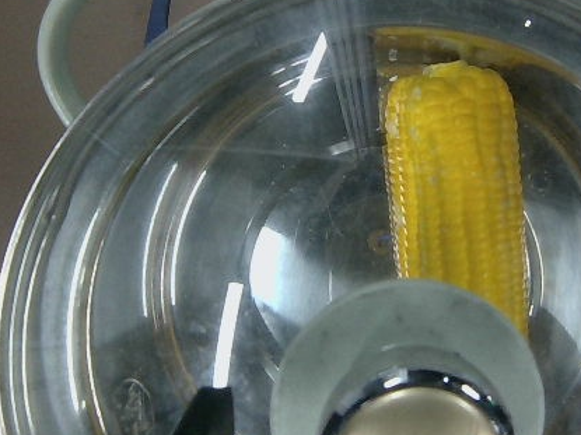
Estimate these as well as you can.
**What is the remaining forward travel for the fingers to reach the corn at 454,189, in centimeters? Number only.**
7.6

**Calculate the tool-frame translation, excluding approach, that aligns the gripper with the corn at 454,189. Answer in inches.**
right by 0.6 and up by 1.5

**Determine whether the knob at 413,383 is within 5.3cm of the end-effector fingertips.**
Yes.

